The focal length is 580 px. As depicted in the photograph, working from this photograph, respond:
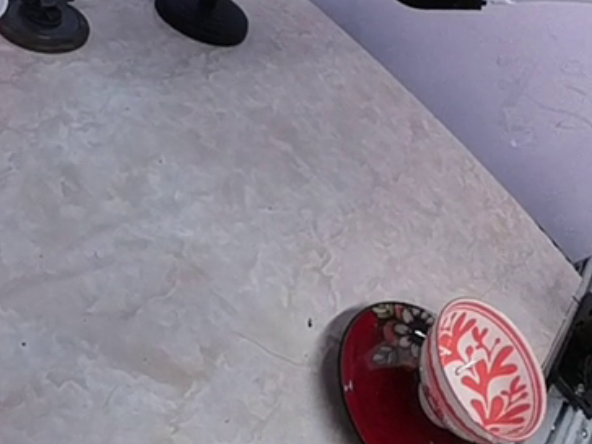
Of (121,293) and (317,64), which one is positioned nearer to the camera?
(121,293)

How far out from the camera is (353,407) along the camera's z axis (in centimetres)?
36.7

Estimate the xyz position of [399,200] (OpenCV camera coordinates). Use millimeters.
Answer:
(106, -21, 583)

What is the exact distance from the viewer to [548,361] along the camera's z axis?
54.7cm

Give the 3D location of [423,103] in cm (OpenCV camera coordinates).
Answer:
(19.8, -17.9, 85.6)

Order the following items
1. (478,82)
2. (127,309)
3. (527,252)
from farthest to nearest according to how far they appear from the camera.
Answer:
(478,82) → (527,252) → (127,309)

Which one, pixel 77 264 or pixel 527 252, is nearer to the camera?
pixel 77 264

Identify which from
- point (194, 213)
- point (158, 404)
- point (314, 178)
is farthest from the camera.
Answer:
point (314, 178)

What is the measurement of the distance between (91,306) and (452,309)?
0.252 meters

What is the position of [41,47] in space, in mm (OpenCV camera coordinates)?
(-222, -155, 456)

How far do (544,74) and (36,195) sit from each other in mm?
665

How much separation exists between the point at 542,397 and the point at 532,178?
46.5 cm

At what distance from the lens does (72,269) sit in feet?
1.133

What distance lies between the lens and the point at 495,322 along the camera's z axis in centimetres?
43.1

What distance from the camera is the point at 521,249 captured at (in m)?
0.657

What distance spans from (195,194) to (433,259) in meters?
0.244

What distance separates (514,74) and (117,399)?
68.2 cm

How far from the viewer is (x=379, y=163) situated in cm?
61.2

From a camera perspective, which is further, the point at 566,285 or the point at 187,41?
the point at 566,285

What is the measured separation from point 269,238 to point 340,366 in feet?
0.406

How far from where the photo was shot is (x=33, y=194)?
364 millimetres

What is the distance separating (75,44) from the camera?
481 millimetres

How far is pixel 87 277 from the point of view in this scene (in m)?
0.346
